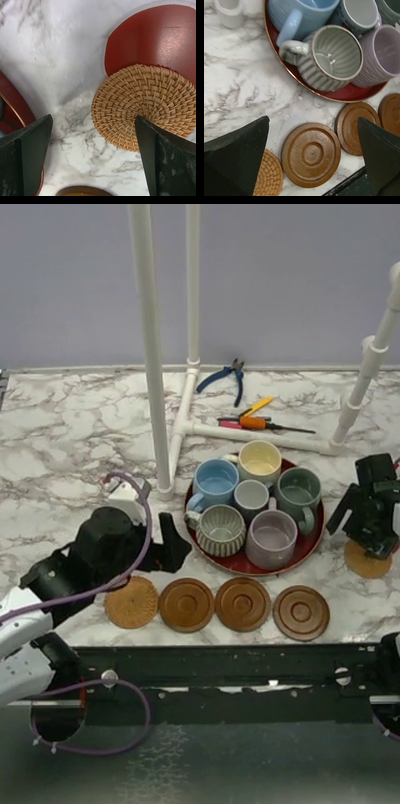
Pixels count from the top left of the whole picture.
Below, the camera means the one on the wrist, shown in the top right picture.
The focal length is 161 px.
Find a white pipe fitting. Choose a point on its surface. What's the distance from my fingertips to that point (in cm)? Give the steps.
Where the fingertips would meet: at (312, 120), depth ≈ 14.9 cm
White pipe fitting: at (229, 12), depth ≈ 20.7 cm
Ahead = object depth - fingertip depth = 20.7 - 14.9 = 5.8 cm
Right of the fingertips ≈ -11.3 cm
Down from the fingertips ≈ -13.4 cm
Distance = √(ahead² + right² + down²) = √(5.8² + (-11.3)² + (-13.4)²) = 18.5 cm
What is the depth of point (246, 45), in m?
0.26
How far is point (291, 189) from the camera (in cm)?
26.3
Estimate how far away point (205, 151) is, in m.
0.07
